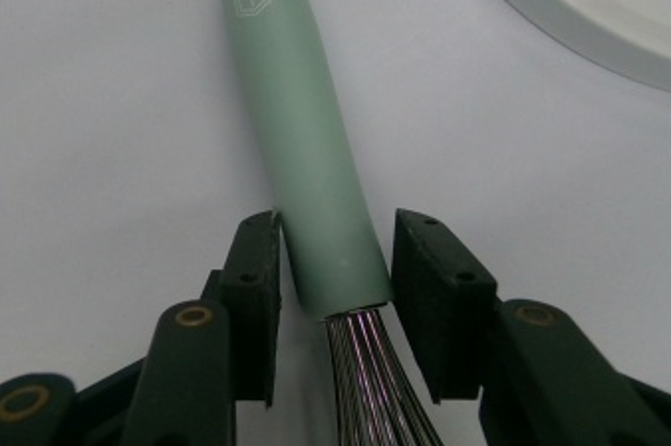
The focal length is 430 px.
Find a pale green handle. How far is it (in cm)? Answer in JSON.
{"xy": [340, 272], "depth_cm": 9.5}
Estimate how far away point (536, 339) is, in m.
0.06
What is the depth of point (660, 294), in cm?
12.4
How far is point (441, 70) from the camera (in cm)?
13.4
